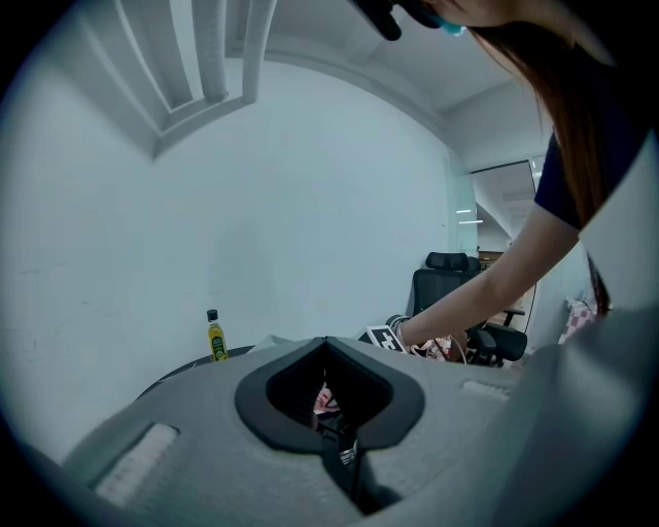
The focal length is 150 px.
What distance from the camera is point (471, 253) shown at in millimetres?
1743

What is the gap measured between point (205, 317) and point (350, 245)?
92.9 centimetres

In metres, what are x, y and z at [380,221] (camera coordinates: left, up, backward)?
(-0.380, 0.278, -1.047)

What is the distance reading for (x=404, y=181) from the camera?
3.694 ft

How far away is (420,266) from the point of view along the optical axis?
1274mm

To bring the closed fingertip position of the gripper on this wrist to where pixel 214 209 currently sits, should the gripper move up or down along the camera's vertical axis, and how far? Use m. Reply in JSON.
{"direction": "up", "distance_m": 0.311}

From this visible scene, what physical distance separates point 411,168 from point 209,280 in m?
1.701

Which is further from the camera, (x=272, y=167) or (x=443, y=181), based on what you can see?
(x=443, y=181)

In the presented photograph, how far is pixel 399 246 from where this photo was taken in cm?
113.8

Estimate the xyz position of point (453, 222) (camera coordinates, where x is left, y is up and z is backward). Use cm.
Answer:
(-148.6, 44.9, -149.9)

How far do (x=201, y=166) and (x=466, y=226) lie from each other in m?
2.748

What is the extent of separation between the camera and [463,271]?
103.9cm

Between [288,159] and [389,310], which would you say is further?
[389,310]

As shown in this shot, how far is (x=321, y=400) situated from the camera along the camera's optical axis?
0.250m

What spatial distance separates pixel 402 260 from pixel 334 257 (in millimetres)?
603

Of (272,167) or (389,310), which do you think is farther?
(389,310)

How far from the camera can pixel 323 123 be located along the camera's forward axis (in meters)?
0.826

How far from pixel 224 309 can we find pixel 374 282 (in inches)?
37.14

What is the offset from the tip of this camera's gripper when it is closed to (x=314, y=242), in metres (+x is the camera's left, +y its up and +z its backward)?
(0.076, 0.159, -0.761)

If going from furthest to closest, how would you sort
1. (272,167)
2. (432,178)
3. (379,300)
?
(432,178) > (379,300) > (272,167)

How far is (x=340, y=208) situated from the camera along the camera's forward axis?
916mm

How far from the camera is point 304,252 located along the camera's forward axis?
2.797 ft

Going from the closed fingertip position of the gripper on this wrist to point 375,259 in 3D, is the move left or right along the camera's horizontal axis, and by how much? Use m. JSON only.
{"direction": "right", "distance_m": 0.330}

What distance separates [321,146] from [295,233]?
57.7 centimetres

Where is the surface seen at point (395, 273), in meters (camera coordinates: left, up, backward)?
(-0.539, -0.095, -1.148)

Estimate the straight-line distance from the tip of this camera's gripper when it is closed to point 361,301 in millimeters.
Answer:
980

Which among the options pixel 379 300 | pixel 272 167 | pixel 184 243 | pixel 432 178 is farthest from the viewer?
pixel 432 178
